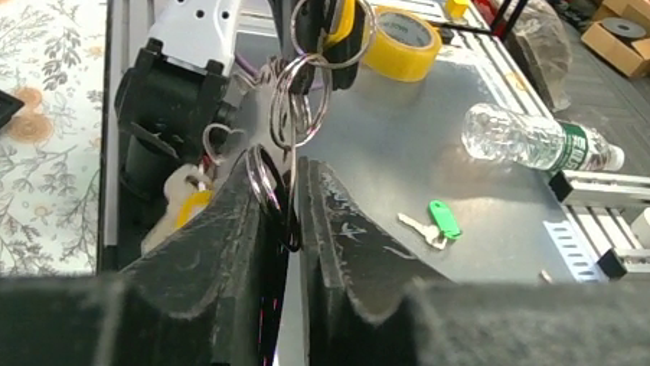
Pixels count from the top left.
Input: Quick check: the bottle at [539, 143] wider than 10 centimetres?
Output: No
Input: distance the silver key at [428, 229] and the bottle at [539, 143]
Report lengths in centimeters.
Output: 19.8
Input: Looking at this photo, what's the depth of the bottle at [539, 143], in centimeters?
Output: 71.9
